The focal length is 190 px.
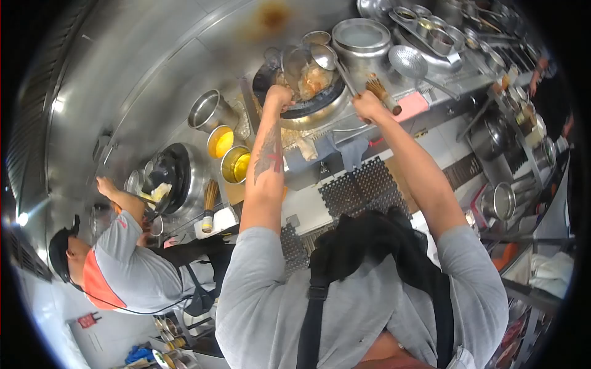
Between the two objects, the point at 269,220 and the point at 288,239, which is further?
the point at 288,239

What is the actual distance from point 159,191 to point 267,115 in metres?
0.964

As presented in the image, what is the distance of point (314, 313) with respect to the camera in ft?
0.632

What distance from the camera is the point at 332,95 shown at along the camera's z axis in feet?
2.521

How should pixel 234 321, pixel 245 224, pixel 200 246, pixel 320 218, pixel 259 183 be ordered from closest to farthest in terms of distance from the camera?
1. pixel 234 321
2. pixel 245 224
3. pixel 259 183
4. pixel 200 246
5. pixel 320 218

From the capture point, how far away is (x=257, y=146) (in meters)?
0.399

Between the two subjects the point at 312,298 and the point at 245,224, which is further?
the point at 245,224

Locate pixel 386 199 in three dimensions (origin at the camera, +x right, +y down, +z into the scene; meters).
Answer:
(0.717, 0.066, 1.346)

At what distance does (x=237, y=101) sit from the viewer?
99.1 cm

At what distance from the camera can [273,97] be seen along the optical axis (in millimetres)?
425

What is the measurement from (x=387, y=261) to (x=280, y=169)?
0.284 m

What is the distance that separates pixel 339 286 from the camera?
9.20 inches

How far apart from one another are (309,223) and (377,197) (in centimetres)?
58.8

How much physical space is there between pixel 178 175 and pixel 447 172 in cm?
203.0

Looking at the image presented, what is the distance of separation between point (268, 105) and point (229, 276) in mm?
378

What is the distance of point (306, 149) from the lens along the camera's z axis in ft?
2.424

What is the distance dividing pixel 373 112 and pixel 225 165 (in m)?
0.695

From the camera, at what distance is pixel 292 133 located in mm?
908

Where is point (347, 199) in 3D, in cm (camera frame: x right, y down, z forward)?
(41.6, 7.0, 145.1)

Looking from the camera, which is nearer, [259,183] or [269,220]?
[269,220]

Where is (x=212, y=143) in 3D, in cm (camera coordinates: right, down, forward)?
(-41.5, -24.4, 87.1)

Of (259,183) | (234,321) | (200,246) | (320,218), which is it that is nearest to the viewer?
(234,321)

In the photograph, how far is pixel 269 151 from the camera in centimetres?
39.4
